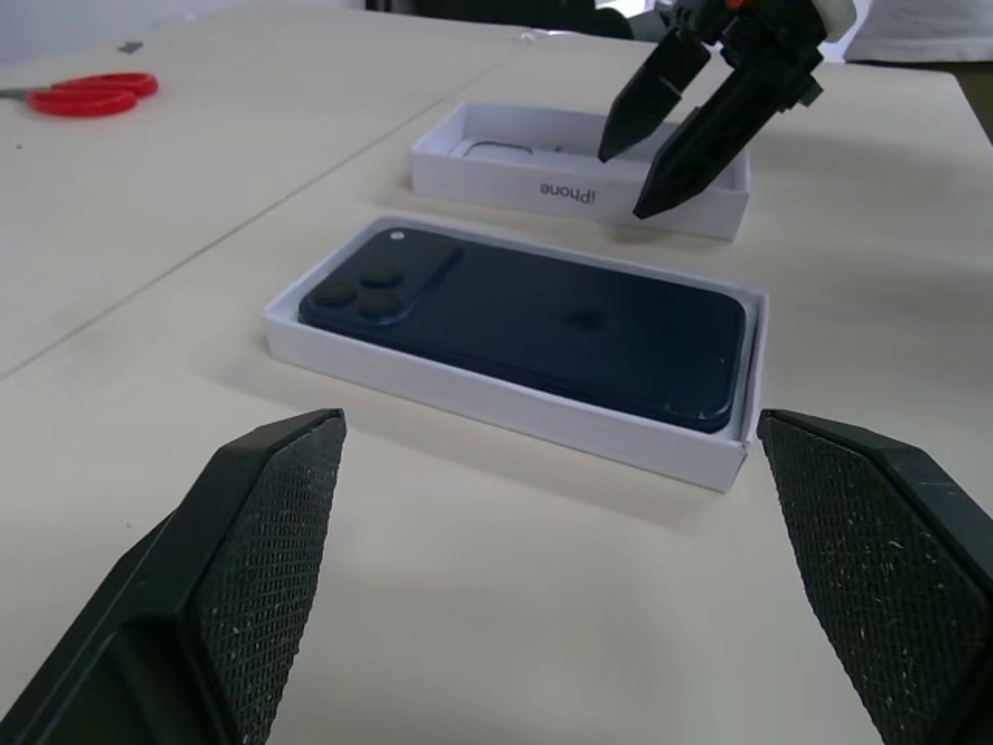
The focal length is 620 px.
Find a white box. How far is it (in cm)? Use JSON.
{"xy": [512, 407], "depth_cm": 20.4}
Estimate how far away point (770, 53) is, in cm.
24.6
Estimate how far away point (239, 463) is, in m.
0.073
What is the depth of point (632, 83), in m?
0.304
